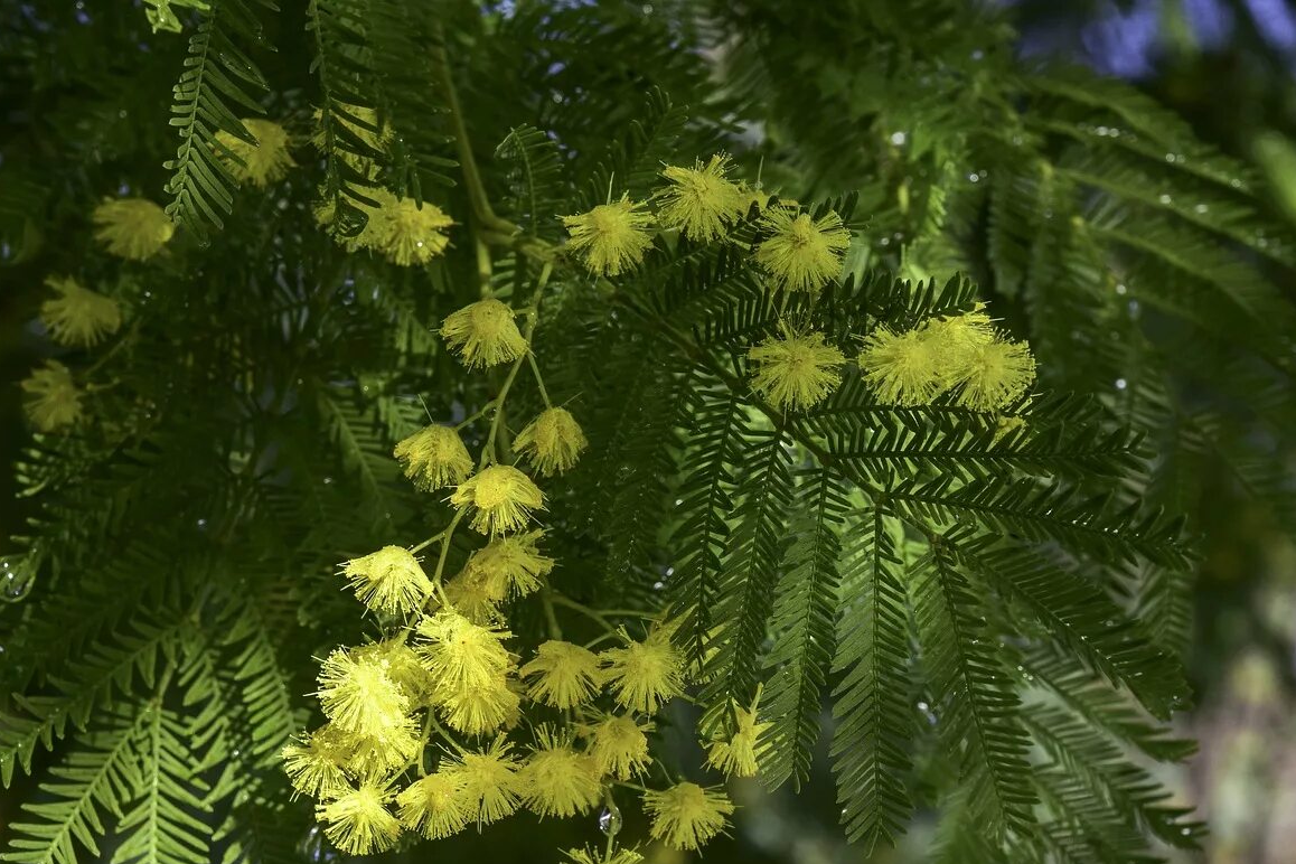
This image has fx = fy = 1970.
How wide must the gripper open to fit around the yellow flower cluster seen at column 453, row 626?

1.5 inches.

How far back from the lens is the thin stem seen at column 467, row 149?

8.1 inches.

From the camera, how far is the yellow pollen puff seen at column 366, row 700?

6.7 inches.

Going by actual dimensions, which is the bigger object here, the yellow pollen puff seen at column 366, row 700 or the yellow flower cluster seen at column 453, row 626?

The yellow flower cluster.

